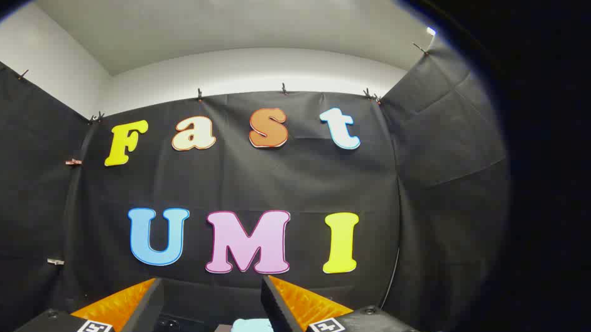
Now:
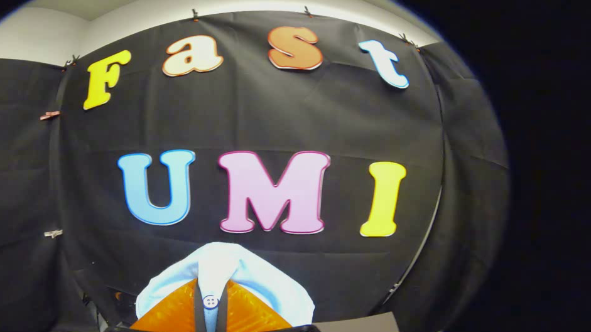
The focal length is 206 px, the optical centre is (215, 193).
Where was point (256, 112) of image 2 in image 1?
[236, 181]
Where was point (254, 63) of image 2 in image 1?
[238, 142]
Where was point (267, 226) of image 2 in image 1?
[243, 268]
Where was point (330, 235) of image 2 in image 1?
[297, 273]
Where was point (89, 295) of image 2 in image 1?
hidden
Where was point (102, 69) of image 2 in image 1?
[124, 134]
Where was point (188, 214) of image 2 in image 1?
[180, 257]
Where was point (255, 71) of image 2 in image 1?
[238, 149]
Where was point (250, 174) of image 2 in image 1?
[230, 228]
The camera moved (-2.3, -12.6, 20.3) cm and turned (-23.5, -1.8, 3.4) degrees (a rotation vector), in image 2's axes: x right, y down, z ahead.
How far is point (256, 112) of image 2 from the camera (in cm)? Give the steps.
Same point in image 1: (236, 181)
Lens distortion: too large to triangulate
Depth: about 61.7 cm
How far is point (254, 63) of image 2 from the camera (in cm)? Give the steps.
Same point in image 1: (238, 142)
Lens distortion: too large to triangulate
Depth: about 58.1 cm
